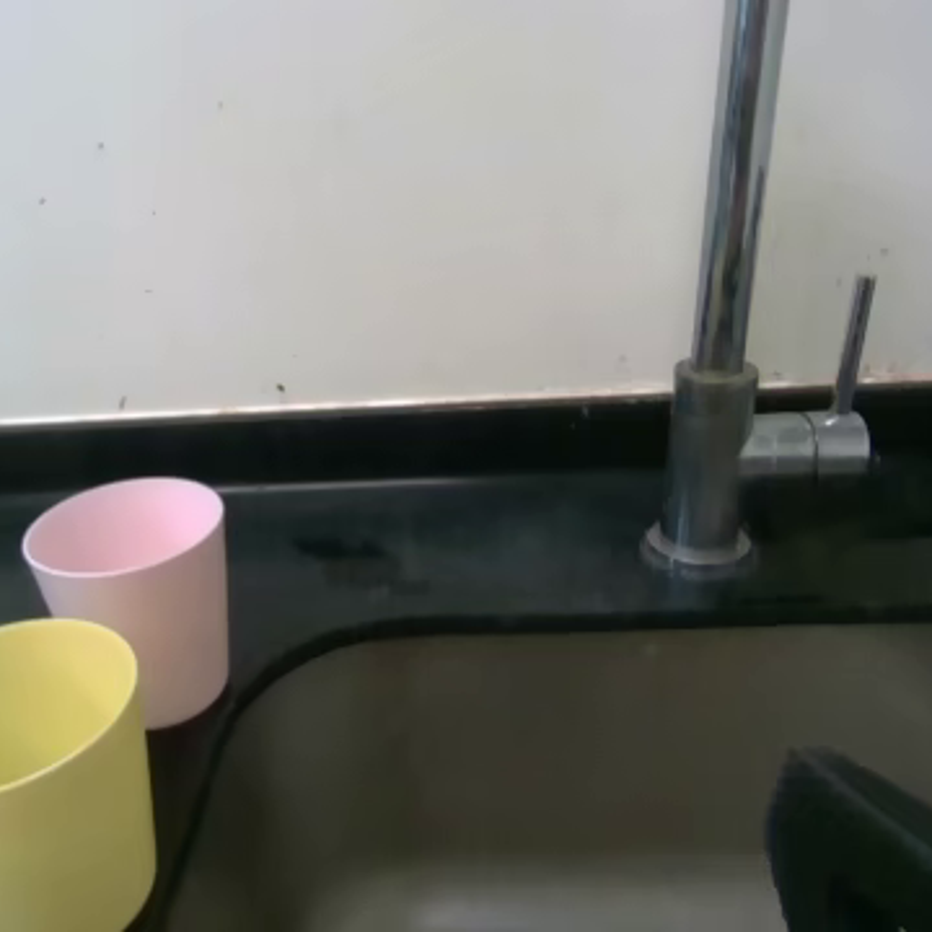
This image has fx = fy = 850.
To center on the yellow cup at (42, 868), the arm must translate left.
Relative to the jaws, the side-to-side position of the faucet is six inches right.
In this image, the depth of the faucet is roughly fifteen inches.
The camera depth at the yellow cup at (42, 868) is nine inches.
